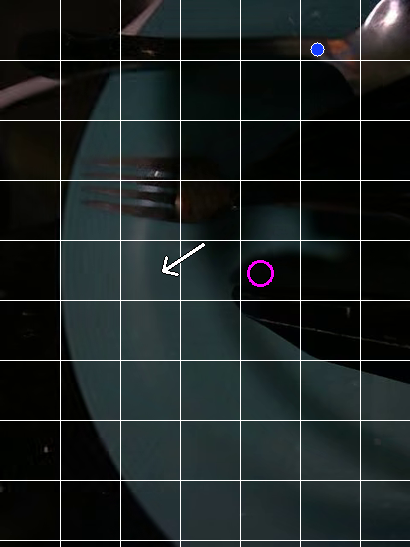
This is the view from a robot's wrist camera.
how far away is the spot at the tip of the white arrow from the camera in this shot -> 5.0 in
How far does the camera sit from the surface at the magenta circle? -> 4.4 in
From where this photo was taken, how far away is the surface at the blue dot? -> 3.7 in
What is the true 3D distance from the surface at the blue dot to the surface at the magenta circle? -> 2.5 in
